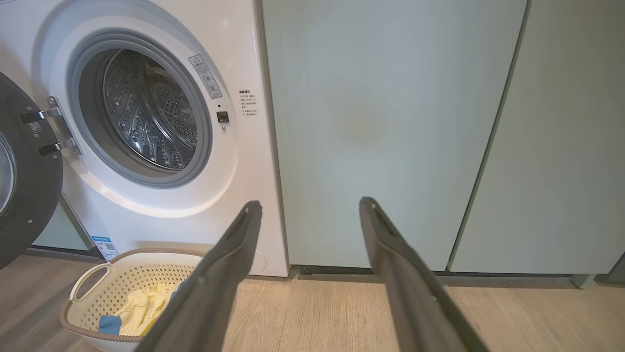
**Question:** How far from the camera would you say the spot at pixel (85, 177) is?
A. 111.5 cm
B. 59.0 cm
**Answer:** B. 59.0 cm

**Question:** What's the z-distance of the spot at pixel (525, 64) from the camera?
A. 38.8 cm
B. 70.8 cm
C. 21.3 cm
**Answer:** A. 38.8 cm

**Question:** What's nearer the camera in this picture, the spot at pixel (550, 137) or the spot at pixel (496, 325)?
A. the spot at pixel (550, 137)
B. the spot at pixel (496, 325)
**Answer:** A. the spot at pixel (550, 137)

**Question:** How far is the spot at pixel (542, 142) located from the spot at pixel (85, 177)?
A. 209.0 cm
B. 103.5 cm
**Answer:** B. 103.5 cm

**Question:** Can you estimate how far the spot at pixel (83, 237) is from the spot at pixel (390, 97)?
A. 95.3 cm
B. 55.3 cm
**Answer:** A. 95.3 cm

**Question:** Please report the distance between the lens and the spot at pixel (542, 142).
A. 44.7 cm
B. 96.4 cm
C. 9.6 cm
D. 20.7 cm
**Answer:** A. 44.7 cm

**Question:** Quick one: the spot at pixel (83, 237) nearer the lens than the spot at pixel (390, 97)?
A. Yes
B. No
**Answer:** B. No

